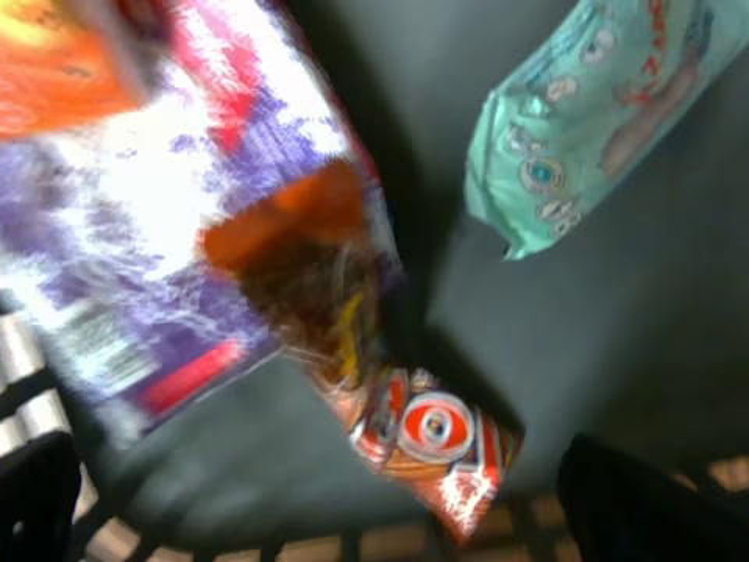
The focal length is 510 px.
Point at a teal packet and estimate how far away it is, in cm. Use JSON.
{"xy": [584, 108], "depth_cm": 16.4}
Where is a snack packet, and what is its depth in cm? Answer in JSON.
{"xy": [292, 250], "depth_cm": 13.7}
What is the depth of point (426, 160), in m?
0.195
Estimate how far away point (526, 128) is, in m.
0.163
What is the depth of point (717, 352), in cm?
20.3
